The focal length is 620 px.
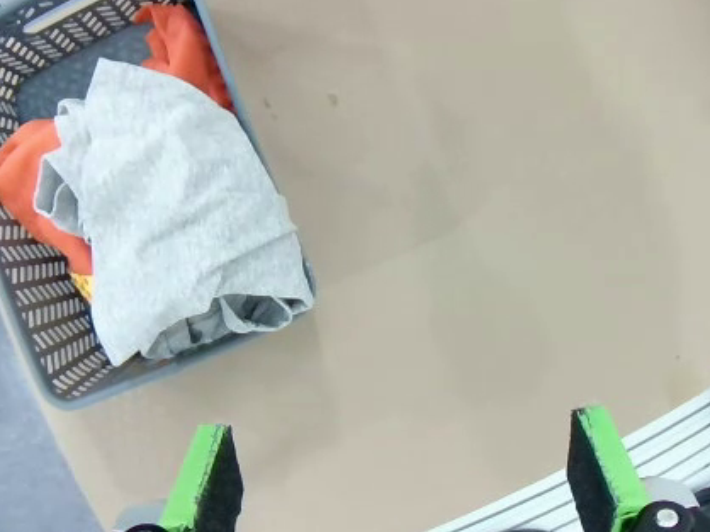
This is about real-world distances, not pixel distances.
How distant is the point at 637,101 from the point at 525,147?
13.0 centimetres

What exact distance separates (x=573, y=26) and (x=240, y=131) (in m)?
0.348

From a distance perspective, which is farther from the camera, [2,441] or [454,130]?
[2,441]

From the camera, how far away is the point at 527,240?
1.790ft

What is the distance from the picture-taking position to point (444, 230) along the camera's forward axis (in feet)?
1.779

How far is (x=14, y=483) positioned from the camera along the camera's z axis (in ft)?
4.732

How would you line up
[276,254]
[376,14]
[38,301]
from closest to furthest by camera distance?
[276,254], [38,301], [376,14]

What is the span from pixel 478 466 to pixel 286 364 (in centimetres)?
20.7

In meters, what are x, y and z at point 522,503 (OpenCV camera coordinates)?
(0.207, 0.303, 0.718)

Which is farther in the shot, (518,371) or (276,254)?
(518,371)

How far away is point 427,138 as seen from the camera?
21.11 inches

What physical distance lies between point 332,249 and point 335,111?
0.400ft

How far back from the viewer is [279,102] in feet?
1.738

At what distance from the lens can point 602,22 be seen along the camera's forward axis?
534 mm

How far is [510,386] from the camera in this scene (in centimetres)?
55.4

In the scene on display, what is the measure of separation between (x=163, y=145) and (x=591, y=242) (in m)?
0.394

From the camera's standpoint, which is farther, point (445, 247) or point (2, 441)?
point (2, 441)

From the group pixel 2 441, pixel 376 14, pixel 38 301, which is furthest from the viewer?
pixel 2 441

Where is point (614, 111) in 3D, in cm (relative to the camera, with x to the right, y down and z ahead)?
(24.8, -14.8, 54.0)

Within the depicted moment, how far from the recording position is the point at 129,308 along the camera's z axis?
1.146ft

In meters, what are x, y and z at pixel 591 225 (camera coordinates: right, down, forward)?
(0.222, -0.037, 0.547)

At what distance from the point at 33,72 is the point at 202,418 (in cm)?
36.3

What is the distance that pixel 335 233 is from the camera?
0.539 m
